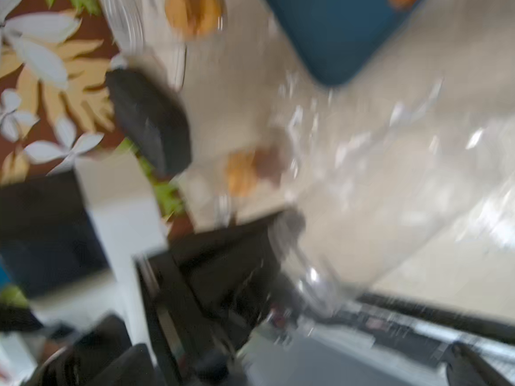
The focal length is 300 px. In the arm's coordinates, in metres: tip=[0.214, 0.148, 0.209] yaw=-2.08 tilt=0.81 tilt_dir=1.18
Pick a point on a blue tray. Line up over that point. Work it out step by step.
Blue tray: at (338, 19)
Going straight down, the gripper lands at: (504, 160)
Error right in the picture: about -0.153 m
Error up in the picture: about 0.077 m
Picture right, in the arm's axes = (cos(yaw), sin(yaw)) = (cos(-2.08), sin(-2.08)) = (-0.487, -0.873)
Picture up, in the arm's axes = (-sin(yaw), cos(yaw)) = (0.873, -0.487)
Move = error right * picture right + error up * picture up = -0.153 * (-0.487, -0.873) + 0.077 * (0.873, -0.487) = (0.142, 0.096) m
Target = tip + move = (0.214, 0.148) + (0.142, 0.096) = (0.356, 0.244) m
Length of the move = sqrt(0.142^2 + 0.096^2) = 0.171 m
Lined up already (within 0.02 m)? 0.171 >= 0.02, so no
